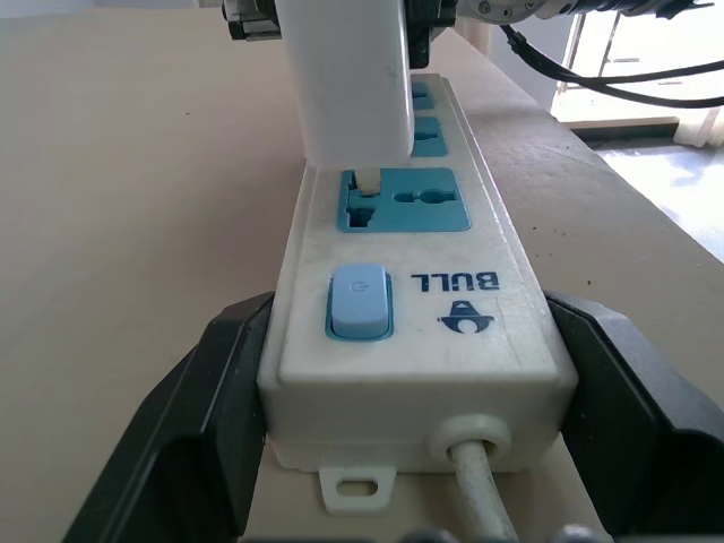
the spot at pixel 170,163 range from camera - 21cm
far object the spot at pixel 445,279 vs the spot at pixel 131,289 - the spot at pixel 131,289
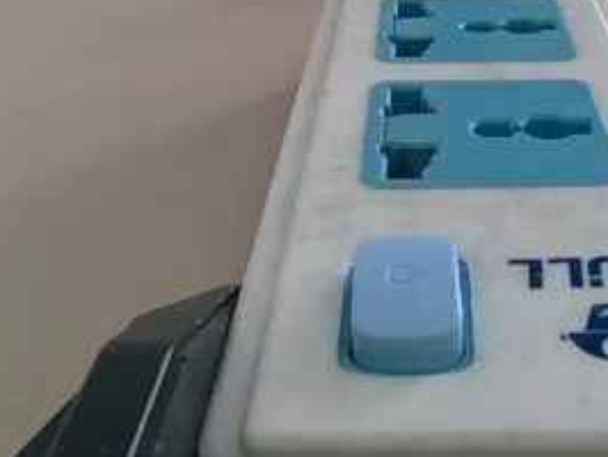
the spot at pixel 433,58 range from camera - 15cm
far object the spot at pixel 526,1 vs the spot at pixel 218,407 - the spot at pixel 526,1
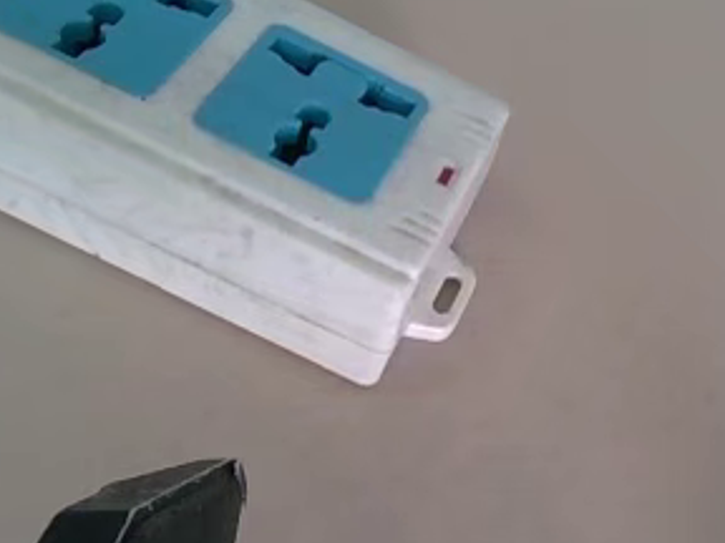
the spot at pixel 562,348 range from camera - 22cm
